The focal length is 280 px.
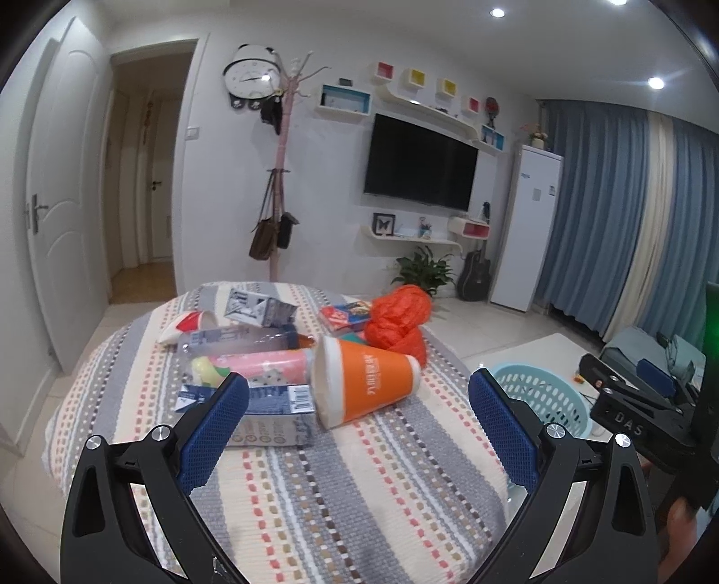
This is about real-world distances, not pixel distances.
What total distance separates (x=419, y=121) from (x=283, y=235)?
57.09 inches

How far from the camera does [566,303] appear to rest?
7.916ft

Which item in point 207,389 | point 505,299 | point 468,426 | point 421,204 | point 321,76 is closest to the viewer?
point 207,389

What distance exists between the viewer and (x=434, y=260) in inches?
98.59

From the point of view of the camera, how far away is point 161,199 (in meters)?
2.521

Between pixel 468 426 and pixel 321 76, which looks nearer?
pixel 468 426

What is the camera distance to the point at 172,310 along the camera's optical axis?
0.426m

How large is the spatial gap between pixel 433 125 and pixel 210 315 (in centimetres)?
233.3

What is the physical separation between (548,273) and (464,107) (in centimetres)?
195.5

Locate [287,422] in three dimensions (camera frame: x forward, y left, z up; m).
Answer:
(0.222, 0.064, -0.110)

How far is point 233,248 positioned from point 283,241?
0.450 metres

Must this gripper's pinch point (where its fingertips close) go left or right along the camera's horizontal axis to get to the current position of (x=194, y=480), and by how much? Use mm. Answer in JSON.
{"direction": "left", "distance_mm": 49}

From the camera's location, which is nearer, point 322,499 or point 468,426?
point 322,499

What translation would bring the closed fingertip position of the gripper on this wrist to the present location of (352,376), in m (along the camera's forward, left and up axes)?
(0.143, 0.008, -0.046)

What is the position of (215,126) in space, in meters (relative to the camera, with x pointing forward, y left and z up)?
(1.417, 0.973, 1.143)

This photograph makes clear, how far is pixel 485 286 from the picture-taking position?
2.788 metres

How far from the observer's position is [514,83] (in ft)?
6.619

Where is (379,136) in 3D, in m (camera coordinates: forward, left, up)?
(1.809, -0.136, 1.185)

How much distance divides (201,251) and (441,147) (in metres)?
2.058

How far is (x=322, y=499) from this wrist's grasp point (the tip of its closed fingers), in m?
0.160

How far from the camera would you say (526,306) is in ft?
8.478

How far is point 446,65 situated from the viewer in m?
1.766

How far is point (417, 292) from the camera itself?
0.432 metres

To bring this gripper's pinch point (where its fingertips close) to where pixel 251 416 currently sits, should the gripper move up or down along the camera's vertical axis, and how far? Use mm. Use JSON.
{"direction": "down", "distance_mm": 69}

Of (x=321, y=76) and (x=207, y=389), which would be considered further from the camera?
(x=321, y=76)

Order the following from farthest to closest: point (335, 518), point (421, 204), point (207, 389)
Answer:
point (421, 204), point (207, 389), point (335, 518)

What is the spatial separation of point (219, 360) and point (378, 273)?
6.907ft
